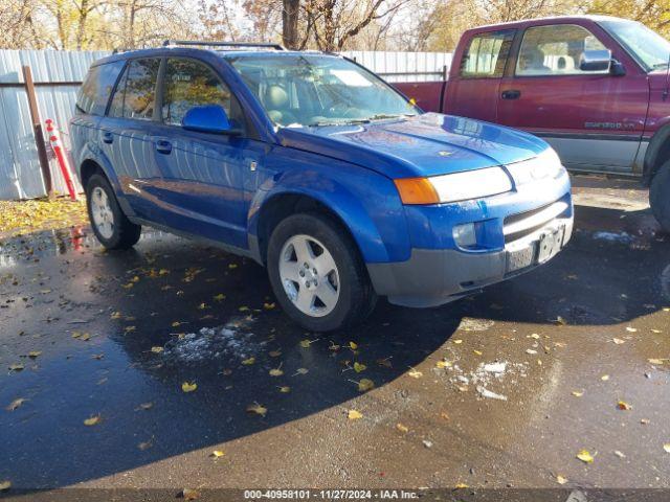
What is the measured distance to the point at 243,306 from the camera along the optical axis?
4645mm

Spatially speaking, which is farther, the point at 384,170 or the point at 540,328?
the point at 540,328

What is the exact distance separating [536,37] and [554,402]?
4868mm

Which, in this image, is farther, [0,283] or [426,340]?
[0,283]

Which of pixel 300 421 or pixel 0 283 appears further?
pixel 0 283

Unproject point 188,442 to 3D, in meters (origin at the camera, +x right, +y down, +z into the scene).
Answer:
(-0.73, 0.96, 2.93)

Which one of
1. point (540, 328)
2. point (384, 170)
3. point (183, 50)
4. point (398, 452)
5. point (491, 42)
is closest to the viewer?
point (398, 452)

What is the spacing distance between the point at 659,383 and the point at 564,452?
949mm

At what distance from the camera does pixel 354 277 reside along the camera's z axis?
12.0 feet

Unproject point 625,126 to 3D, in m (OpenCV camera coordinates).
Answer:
(2.95, -1.27, 5.96)

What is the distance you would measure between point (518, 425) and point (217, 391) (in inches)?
65.6

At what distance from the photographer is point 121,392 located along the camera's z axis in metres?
3.44

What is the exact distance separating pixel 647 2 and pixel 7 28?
1734cm

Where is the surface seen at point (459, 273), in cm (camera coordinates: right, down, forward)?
(71, 13, 336)

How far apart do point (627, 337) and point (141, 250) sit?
4.84m

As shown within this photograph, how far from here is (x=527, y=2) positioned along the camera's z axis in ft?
55.4

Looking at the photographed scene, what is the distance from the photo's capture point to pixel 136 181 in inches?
211

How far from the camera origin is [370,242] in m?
3.46

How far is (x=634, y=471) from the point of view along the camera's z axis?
2.59 meters

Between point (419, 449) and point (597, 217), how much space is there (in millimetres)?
5033

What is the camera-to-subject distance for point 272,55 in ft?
15.6

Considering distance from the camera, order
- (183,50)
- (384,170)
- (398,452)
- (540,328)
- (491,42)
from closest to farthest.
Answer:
1. (398,452)
2. (384,170)
3. (540,328)
4. (183,50)
5. (491,42)

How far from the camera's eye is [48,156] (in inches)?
363
